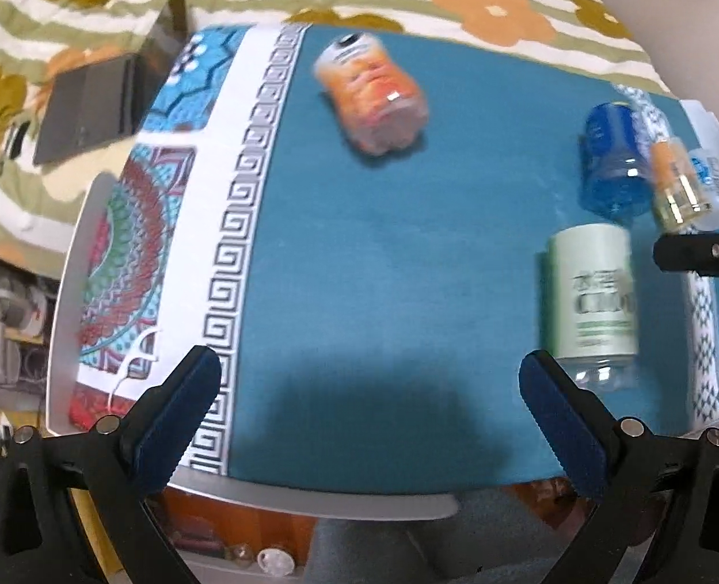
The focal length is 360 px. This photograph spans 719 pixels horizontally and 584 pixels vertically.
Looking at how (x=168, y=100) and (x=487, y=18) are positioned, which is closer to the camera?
(x=168, y=100)

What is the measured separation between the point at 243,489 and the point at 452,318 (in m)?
0.17

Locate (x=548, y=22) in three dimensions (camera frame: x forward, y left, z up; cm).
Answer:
(55.3, -44.0, 61.0)

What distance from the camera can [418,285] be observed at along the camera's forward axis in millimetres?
231

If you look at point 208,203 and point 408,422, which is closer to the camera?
point 408,422

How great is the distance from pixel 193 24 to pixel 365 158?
619 millimetres

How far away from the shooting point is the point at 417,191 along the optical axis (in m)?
0.24

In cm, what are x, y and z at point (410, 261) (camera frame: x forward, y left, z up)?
(23.4, -3.4, 2.0)

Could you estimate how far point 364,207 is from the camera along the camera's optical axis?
0.24 m

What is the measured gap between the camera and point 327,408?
8.30 inches

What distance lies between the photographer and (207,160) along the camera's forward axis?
24.3cm

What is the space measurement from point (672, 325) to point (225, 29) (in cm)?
53.8

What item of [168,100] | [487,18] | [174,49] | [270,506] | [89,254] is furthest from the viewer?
[487,18]

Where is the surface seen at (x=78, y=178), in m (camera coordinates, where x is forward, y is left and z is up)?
(0.435, 0.479, 0.171)

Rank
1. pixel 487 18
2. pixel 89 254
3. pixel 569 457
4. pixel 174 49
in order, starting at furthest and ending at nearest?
pixel 487 18
pixel 174 49
pixel 89 254
pixel 569 457

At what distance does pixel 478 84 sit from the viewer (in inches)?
10.78

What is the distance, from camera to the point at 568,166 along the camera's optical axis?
259 mm

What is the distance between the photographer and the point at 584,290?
0.18 m

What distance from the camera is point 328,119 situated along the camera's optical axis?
0.839 feet

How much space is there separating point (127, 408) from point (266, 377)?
4.23 inches

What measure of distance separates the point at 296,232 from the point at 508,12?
0.75m

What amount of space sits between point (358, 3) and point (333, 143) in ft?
1.76
